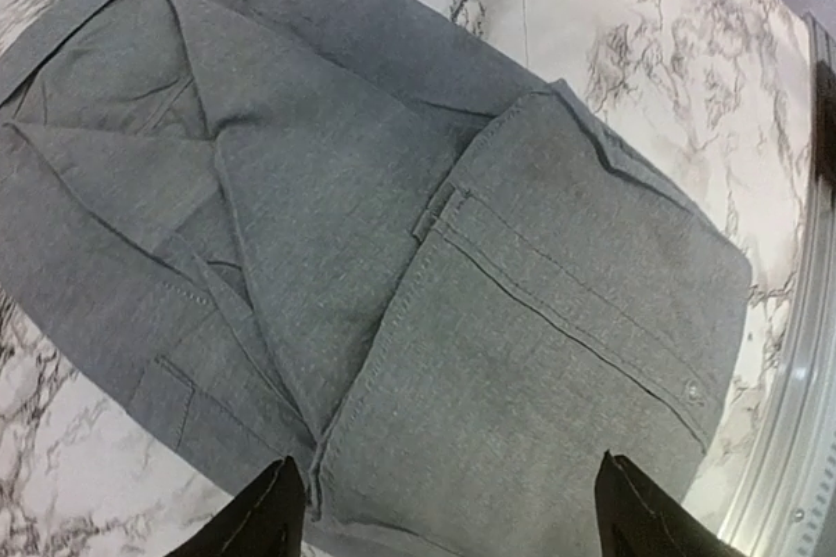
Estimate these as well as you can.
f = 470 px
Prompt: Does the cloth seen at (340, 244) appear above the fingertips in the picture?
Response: Yes

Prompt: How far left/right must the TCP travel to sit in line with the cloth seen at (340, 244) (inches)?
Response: Left: 1.8 in

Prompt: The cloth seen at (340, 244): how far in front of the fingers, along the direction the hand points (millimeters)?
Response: About 110 mm

